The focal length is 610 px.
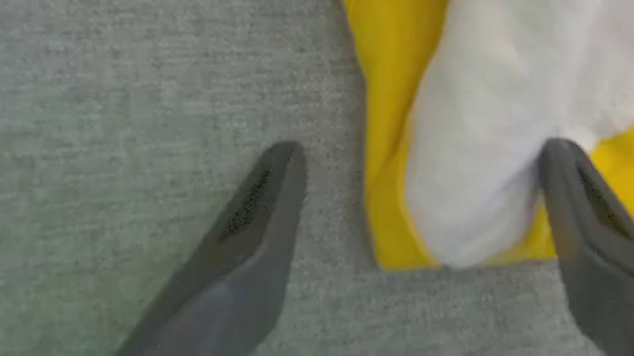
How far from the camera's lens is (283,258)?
92 millimetres

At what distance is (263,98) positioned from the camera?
0.10 m

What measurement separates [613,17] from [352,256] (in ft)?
0.19

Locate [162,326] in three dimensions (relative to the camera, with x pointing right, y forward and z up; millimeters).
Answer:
(-18, 78, -18)

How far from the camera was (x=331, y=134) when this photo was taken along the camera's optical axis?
0.10 metres

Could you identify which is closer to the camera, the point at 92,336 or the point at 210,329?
the point at 210,329

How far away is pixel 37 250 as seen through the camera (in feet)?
0.32

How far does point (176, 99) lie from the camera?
0.10 m

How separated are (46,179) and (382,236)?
52mm

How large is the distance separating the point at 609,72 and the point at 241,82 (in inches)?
2.42

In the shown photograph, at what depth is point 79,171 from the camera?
99 millimetres

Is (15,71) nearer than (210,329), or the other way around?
(210,329)

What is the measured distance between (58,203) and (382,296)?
0.05 meters

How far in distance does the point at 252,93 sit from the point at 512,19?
45mm

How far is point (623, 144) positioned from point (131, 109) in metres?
0.09

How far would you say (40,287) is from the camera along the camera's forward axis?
9.7cm

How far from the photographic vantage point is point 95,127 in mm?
100

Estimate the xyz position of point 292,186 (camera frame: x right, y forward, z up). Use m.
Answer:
(-0.004, 0.097, -0.001)

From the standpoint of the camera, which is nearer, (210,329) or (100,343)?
(210,329)

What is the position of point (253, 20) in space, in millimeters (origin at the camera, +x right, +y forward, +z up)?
(-11, 104, 27)

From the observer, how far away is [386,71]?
0.326 ft
